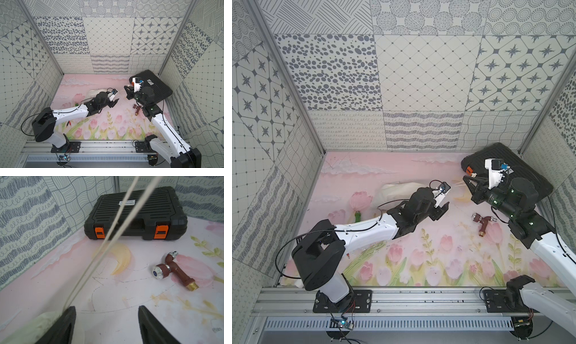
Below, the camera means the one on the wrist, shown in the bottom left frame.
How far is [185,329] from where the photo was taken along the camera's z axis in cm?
21.8

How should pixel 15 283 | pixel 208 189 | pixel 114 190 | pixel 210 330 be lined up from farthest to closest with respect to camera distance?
pixel 114 190 > pixel 208 189 > pixel 15 283 > pixel 210 330

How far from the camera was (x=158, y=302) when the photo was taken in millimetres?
255

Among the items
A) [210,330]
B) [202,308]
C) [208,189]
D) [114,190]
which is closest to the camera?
[210,330]

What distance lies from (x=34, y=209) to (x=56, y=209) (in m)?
0.085

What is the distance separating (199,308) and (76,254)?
0.413m

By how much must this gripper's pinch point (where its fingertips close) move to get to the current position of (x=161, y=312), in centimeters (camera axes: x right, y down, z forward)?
(12.6, 7.2, 14.5)

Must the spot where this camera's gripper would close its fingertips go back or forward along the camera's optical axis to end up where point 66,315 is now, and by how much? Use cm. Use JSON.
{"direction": "back", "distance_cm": 1.7}

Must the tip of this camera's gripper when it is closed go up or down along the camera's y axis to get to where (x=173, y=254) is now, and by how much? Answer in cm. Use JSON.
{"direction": "up", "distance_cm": 6.5}

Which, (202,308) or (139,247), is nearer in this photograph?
(202,308)

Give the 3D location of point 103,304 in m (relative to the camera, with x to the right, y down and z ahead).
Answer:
(-0.025, 0.119, 0.270)

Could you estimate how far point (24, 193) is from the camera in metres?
0.312

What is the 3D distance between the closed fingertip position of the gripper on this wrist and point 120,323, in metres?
0.178

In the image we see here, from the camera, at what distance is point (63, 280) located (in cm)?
33.7

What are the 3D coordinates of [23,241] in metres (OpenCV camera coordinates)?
(-0.367, -0.072, 0.370)

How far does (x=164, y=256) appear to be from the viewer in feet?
1.080

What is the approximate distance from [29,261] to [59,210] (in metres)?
0.261

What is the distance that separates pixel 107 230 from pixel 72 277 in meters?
0.209

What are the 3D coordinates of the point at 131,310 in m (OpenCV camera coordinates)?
(0.050, 0.123, 0.254)

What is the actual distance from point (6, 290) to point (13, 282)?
3.2 centimetres

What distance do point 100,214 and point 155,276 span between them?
1.010 ft

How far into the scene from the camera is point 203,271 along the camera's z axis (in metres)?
0.282

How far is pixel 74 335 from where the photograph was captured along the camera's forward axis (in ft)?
0.785

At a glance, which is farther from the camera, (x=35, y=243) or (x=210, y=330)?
(x=35, y=243)

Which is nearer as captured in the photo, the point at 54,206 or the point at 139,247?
the point at 139,247

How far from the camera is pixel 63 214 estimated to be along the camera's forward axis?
442 mm

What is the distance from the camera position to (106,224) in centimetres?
35.7
